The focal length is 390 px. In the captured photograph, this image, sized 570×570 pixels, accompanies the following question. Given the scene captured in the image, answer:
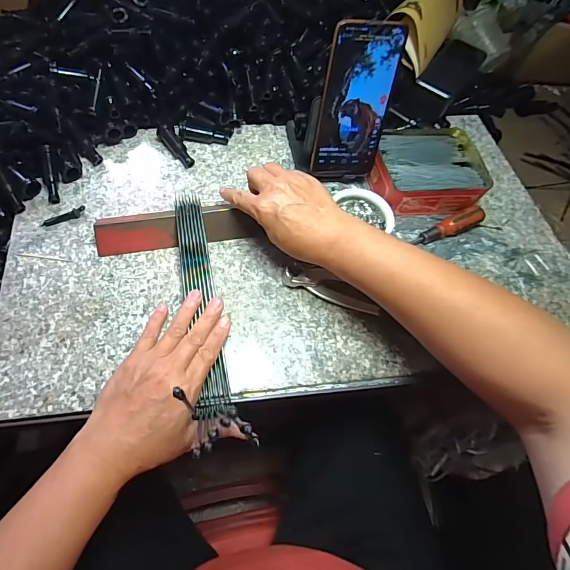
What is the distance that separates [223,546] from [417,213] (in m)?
0.503

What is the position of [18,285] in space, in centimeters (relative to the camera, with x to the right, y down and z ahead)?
(-28.1, 0.0, 37.7)

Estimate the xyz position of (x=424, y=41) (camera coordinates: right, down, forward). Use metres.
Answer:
(0.189, -0.338, 0.543)

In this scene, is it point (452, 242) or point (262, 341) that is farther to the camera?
point (452, 242)

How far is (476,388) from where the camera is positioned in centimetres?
34.7

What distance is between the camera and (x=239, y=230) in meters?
0.448

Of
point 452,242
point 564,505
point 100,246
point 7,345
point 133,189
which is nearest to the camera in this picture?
point 564,505

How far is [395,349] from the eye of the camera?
0.429 m

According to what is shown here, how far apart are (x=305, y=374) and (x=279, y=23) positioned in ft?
1.531

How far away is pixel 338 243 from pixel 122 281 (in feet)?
0.742

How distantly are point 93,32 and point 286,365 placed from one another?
0.482 m

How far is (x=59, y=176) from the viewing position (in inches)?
16.80

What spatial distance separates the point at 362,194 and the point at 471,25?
394 mm

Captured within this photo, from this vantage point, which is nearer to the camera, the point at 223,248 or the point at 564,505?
the point at 564,505

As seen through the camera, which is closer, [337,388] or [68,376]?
[68,376]

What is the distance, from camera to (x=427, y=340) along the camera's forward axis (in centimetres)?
35.7

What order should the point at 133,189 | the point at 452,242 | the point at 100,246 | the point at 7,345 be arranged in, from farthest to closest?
the point at 452,242, the point at 133,189, the point at 100,246, the point at 7,345

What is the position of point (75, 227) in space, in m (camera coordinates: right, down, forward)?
(-0.242, -0.067, 0.416)

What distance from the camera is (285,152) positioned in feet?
1.716

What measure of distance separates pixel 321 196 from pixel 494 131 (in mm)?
380

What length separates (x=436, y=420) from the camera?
0.973 m

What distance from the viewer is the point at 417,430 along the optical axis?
3.248 feet

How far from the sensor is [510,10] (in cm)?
62.4
